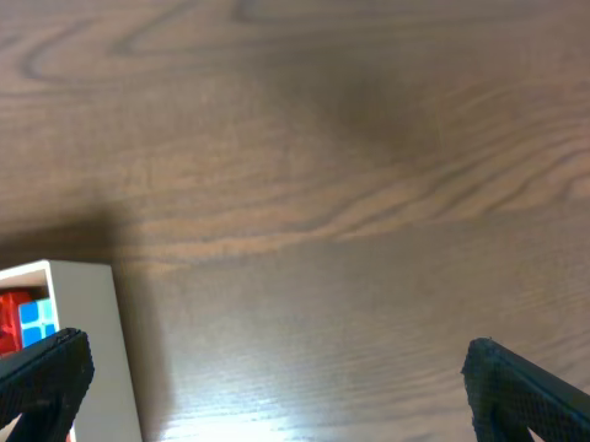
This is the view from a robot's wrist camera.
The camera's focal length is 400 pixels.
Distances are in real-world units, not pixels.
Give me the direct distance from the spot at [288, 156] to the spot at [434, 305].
20 centimetres.
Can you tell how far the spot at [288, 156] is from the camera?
39 centimetres.
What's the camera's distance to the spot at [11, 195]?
39 centimetres.
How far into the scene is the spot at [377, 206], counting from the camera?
38 centimetres.
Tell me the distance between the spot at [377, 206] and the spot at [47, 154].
34 centimetres.
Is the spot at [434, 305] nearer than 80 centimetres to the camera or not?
Yes.
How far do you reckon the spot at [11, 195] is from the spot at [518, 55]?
53 centimetres.
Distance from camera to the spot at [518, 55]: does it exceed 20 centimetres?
Yes.
